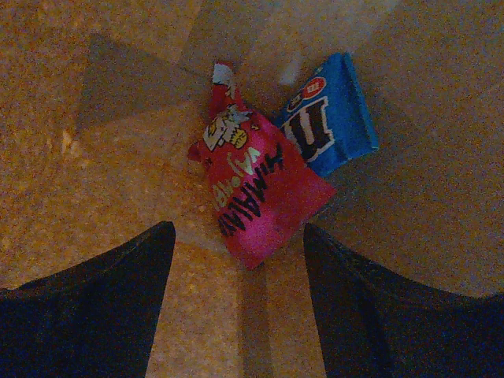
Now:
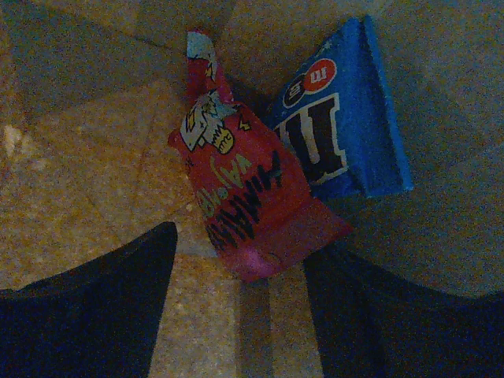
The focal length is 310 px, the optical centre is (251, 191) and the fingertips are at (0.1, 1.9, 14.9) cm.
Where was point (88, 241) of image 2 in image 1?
[119, 226]
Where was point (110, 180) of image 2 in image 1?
[139, 181]
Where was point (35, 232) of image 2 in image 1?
[78, 218]
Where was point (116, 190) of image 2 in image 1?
[143, 189]
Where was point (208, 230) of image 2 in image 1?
[220, 220]
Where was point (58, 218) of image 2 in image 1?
[96, 206]
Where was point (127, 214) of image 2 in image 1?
[151, 208]
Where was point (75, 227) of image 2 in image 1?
[109, 214]
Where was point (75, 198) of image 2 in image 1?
[110, 192]
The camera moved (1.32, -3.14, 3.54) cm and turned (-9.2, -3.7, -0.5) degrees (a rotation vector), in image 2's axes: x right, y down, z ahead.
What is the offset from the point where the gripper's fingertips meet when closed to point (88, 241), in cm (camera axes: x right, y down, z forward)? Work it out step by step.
In image 1: (119, 226)
Lens distortion: small
Corrected for the turn = (119, 226) rotated by (9.2, 3.7, 0.5) degrees = (143, 175)
Disparity in y = 175 − 241 = -66 px
Pixels from centre = 175 − 191 = -16 px
Depth = (focal length × move down − pixels from centre × move ahead) ÷ disparity = (310 × (-3.14) − (-16) × 3.54) ÷ (-66) = (-973.4 − (-56.64)) ÷ (-66) = -916.76 ÷ (-66) = 13.9 cm
Right of the camera = (x − centre x) × depth ÷ focal length = (88 − 251) × 13.9 ÷ 310 = -7.3 cm
Down from the camera = (y − centre y) × depth ÷ focal length = (241 − 191) × 13.9 ÷ 310 = 2.2 cm
From the fingertips = (right, down, depth) − fingertips = (-7.3, 2.2, 13.9) − (0.1, 1.9, 14.9) = (-7.4, 0.3, -1.0) cm
Between the fingers? no
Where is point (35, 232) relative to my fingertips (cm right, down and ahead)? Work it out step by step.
In image 1: (78, 218)
Lens distortion: small
Corrected for the turn = (78, 218) rotated by (9.2, 3.7, 0.5) degrees = (103, 167)
Disparity in x = 103 − 35 = 68 px
Pixels from centre = 103 − 251 = -148 px
Depth = (focal length × move right − pixels from centre × move ahead) ÷ disparity = (310 × 1.32 − (-148) × 3.54) ÷ 68 = (409.2 − (-523.92)) ÷ 68 = 933.12 ÷ 68 = 13.7 cm
Right of the camera ≈ -9.7 cm
Down from the camera ≈ 1.9 cm
From the fingertips = (right, down, depth) − fingertips = (-9.7, 1.9, 13.7) − (0.1, 1.9, 14.9) = (-9.8, 0.0, -1.2) cm
Between the fingers? no
